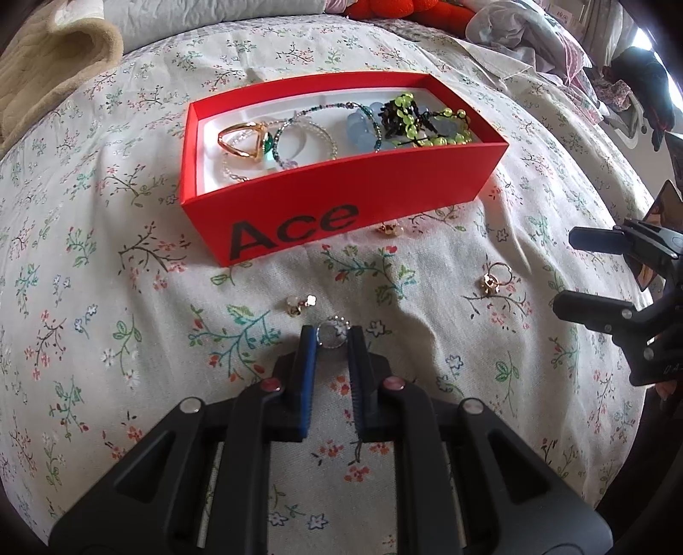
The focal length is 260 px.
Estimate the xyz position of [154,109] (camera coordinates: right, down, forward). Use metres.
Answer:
(-0.224, -0.203, 0.233)

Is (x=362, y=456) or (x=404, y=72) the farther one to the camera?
(x=404, y=72)

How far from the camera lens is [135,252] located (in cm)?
12.6

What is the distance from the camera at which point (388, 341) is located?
0.407ft

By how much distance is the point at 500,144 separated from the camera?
116mm

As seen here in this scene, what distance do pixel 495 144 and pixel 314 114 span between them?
0.111 meters

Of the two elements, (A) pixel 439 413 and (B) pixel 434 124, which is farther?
(B) pixel 434 124

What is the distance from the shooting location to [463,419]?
2.37 inches

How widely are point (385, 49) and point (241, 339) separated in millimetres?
463

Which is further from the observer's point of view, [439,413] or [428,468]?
[439,413]

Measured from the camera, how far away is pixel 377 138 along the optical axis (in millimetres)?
126

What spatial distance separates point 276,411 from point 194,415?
26mm

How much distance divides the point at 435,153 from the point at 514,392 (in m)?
0.128

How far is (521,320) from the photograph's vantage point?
0.409 ft

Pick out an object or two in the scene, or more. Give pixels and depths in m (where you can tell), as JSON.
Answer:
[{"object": "red box", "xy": [342, 204], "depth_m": 0.125}, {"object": "floral bedsheet", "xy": [128, 298], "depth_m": 0.117}, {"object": "small silver beaded ring", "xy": [334, 335]}]

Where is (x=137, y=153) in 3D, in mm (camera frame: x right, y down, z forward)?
(-175, -104, 173)

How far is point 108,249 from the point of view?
0.420 feet

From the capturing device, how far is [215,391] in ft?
0.348
